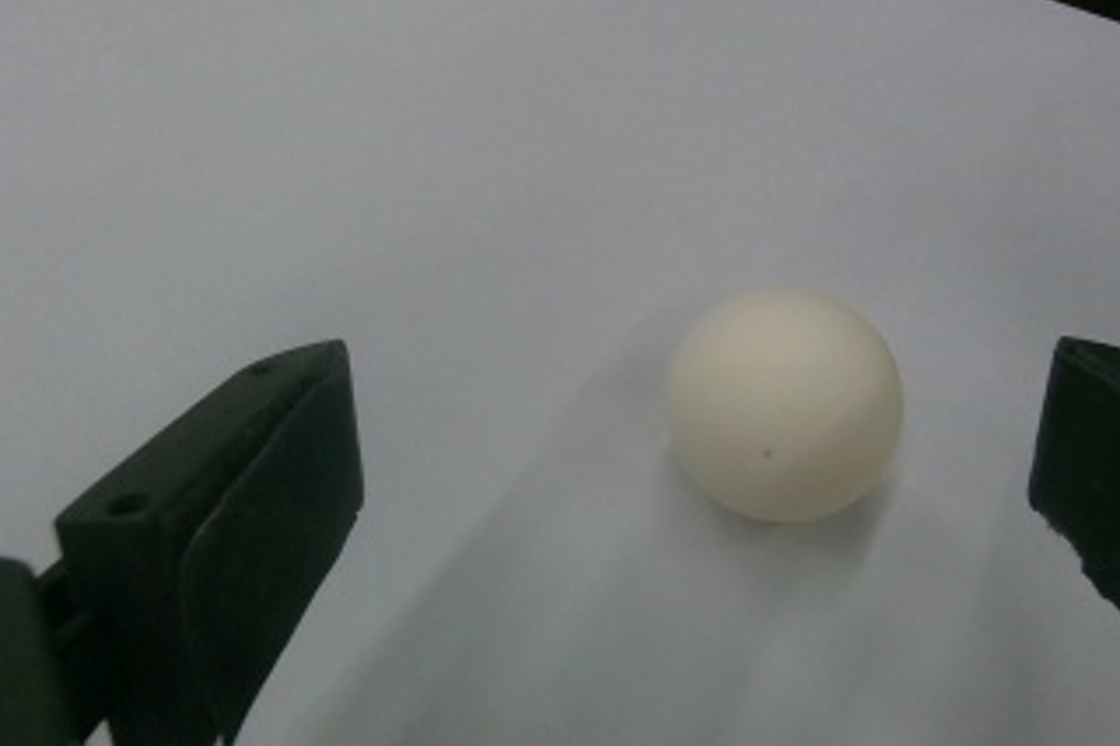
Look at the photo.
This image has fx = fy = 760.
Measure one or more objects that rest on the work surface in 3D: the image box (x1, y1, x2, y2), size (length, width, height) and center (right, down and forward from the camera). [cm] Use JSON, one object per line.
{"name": "white ball", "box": [668, 291, 903, 522], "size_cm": [3.7, 2.8, 4.0], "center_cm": [3.6, 1.1, 12.8]}

